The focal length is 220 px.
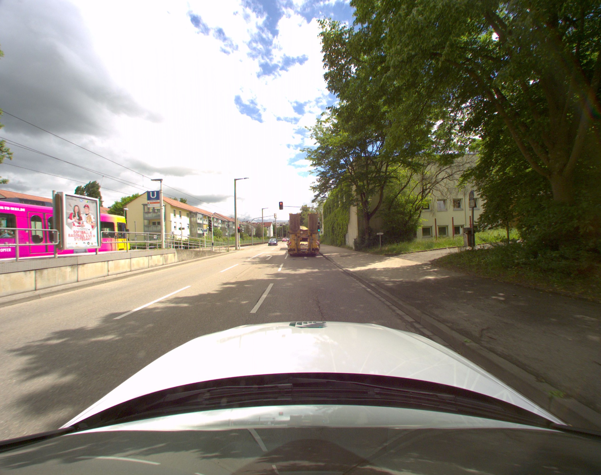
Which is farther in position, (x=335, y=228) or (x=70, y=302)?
(x=335, y=228)

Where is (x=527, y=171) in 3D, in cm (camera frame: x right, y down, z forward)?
(908, -258, 917)

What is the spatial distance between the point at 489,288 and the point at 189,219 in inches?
2362

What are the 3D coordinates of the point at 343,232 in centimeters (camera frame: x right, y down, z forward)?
(468, -48, 2733)

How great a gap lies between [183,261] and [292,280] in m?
9.77

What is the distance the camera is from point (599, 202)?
19.2 feet

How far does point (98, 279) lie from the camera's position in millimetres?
8199

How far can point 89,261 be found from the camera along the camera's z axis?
8.07m

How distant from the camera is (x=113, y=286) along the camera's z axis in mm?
7383

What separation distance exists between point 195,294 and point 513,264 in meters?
9.43

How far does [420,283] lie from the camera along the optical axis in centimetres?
631

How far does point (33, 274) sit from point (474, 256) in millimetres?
14727

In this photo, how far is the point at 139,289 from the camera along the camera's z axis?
7.09m

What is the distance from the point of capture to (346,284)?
7321mm

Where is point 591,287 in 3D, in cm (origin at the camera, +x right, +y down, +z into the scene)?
(595, 105, 468)

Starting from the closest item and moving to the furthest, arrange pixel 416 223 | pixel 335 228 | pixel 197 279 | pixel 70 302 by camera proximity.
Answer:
pixel 70 302
pixel 197 279
pixel 416 223
pixel 335 228

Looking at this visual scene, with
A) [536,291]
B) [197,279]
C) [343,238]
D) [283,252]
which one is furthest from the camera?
[343,238]

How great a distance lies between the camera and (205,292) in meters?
6.45

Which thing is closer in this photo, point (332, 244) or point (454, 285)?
point (454, 285)

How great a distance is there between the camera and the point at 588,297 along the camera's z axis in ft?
14.2

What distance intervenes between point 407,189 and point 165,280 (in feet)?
65.8

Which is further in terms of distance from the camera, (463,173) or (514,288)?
(463,173)

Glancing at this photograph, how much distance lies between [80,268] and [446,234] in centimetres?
2486
